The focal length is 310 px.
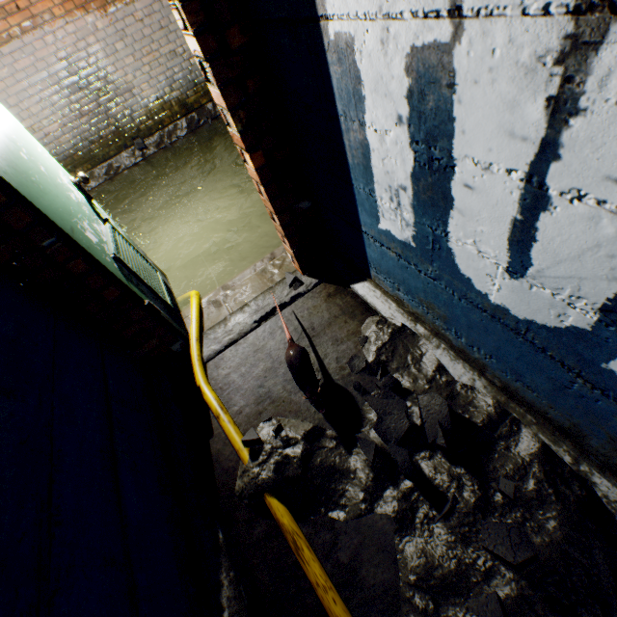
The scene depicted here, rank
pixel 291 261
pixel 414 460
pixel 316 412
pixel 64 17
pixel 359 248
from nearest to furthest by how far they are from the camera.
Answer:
pixel 414 460, pixel 316 412, pixel 359 248, pixel 291 261, pixel 64 17

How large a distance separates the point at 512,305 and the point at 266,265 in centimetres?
207

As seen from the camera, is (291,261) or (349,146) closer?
(349,146)

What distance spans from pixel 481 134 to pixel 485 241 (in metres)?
0.36

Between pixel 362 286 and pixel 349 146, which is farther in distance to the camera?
pixel 362 286

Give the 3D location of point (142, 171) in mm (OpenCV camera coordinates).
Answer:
(-2937, -2427, 5449)

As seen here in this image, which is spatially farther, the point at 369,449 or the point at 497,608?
the point at 369,449

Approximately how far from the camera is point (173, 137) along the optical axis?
5.59m

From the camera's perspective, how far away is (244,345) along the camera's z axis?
93.9 inches

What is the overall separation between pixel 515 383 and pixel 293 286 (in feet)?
5.43

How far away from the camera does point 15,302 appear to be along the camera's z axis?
1.49 meters

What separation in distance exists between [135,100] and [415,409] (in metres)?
6.29

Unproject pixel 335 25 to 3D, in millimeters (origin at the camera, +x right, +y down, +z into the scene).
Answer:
(91, -970, 1058)

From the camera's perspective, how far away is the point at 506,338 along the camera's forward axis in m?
1.29

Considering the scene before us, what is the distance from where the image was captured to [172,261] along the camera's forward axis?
420 centimetres

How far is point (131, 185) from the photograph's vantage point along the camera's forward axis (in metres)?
5.39

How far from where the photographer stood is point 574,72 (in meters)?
0.60

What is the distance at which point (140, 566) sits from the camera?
1187 mm

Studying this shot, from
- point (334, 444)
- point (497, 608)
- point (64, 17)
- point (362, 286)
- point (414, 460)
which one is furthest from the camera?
point (64, 17)

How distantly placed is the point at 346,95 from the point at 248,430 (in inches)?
73.4

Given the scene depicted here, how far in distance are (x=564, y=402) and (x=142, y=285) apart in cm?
251

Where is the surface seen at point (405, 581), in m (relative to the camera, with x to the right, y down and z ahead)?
(0.42, 1.19, 1.34)

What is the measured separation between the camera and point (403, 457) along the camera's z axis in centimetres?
149
